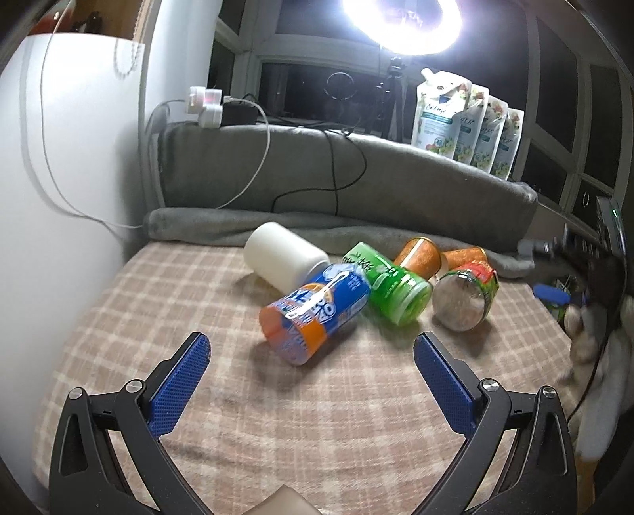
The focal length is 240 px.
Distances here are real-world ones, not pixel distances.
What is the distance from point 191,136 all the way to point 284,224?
230mm

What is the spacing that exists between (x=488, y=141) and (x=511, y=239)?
9.72 inches

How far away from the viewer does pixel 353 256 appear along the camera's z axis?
317 millimetres

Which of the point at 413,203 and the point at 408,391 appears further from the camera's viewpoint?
the point at 413,203

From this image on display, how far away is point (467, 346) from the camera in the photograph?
0.263 metres

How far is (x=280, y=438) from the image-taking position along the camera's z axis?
16.0 centimetres

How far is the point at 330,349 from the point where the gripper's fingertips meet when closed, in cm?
13.5

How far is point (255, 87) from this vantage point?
874mm

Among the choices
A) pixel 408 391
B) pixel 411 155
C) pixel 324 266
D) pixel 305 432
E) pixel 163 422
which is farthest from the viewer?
pixel 411 155

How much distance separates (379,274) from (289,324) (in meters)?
0.136

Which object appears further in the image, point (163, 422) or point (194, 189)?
point (194, 189)

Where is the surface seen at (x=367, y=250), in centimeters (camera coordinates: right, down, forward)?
(7.3, -1.7, 31.7)

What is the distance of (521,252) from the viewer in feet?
1.463

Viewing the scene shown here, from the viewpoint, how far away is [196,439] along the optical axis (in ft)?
0.464

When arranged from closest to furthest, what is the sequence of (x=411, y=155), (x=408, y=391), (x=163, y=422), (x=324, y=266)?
(x=163, y=422), (x=408, y=391), (x=324, y=266), (x=411, y=155)

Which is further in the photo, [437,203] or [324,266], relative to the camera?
[437,203]

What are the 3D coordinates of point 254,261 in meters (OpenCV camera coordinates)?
(-0.073, -0.003, 0.300)

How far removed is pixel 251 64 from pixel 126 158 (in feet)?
2.751

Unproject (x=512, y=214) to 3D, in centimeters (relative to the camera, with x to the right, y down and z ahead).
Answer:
(44.8, -11.0, 40.5)

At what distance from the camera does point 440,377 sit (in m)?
0.078

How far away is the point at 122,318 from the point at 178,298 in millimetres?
83

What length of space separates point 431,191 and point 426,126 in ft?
0.620

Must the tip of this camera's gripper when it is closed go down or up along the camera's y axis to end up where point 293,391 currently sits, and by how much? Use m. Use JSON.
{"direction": "down", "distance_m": 0.082}

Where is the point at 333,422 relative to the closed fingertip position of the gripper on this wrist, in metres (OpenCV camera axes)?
(0.017, 0.102, 0.047)

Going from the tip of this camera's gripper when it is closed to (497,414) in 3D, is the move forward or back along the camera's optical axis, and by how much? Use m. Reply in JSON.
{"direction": "back", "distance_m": 0.084}

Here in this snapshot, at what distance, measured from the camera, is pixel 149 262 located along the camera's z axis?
0.324m

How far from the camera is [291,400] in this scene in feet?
0.631
